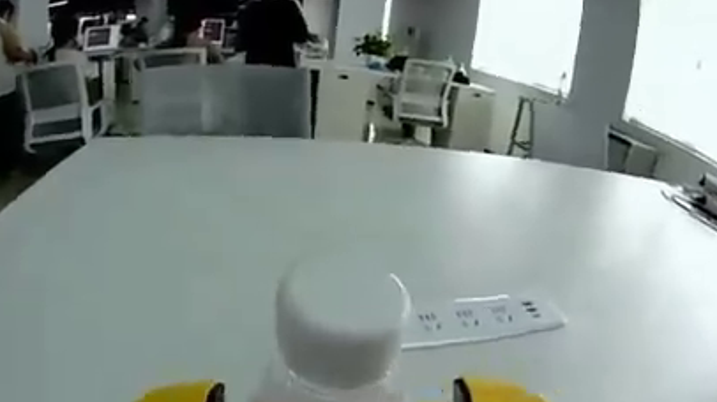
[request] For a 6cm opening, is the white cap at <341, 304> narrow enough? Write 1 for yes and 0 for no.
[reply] 1
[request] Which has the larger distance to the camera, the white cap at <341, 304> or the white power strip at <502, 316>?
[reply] Probably the white power strip.
